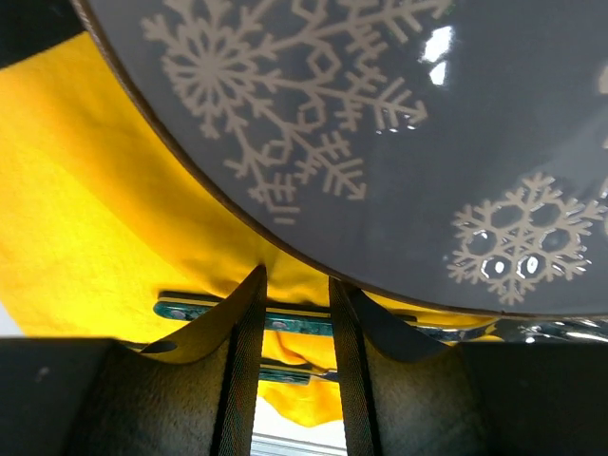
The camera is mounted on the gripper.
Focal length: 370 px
Compute the depth of the spot at pixel [109, 216] in camera coordinates.
1. 5.3 inches
2. 1.4 inches
3. 2.8 inches
1

distance from camera to the spot at pixel [312, 410]?
1. 34.1 inches
2. 4.4 inches
3. 8.8 inches
4. 17.3 inches
3

distance the spot at pixel [526, 263] and the spot at pixel [450, 132]
1. 1.0 inches
2. 2.1 inches
3. 1.4 inches
2

At what distance from the camera does the spot at pixel [405, 290] appear?
1. 10.0 inches
2. 21.3 inches
3. 4.7 inches
3

I want to know how far the spot at pixel [465, 64] is from the spot at pixel [475, 369].
1. 2.8 inches
2. 1.6 inches
1

What's the range from the camera to the spot at pixel [465, 64]?
1. 6.8 inches
2. 3.1 inches
2

Is the spot at pixel [526, 263] more in the foreground than the spot at pixel [475, 369]?
1. No
2. Yes
1

Determine whether the spot at pixel [450, 132] is located at a distance greater than 7 inches from the camera.
1. Yes
2. No
2

